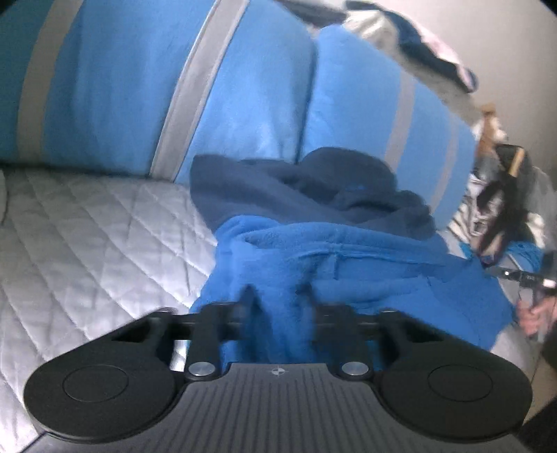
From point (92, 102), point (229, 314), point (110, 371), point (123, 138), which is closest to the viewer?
point (110, 371)

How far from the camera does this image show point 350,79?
1.274 ft

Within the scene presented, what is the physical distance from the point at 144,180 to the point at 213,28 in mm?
225

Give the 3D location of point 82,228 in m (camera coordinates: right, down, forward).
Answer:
(-0.204, 0.003, 0.210)

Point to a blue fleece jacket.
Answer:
(348, 265)

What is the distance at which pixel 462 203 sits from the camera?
66.3 cm

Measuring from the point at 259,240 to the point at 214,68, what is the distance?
0.239m

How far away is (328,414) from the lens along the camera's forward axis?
4.1 cm

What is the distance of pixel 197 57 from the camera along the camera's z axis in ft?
0.866

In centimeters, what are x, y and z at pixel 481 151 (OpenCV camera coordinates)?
(70.5, -25.6, 66.2)

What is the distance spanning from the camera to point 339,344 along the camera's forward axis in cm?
6.6

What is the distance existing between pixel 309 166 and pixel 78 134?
334 millimetres

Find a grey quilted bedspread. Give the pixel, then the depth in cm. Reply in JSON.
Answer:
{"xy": [87, 244], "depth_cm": 20.1}

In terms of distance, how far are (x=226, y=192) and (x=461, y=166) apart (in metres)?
0.661

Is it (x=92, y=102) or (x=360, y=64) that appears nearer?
(x=92, y=102)

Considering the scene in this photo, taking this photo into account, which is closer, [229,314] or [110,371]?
[110,371]

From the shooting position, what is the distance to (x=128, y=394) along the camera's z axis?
4.1 centimetres

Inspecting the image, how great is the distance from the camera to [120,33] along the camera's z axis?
0.199m

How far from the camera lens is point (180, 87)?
27.4 centimetres
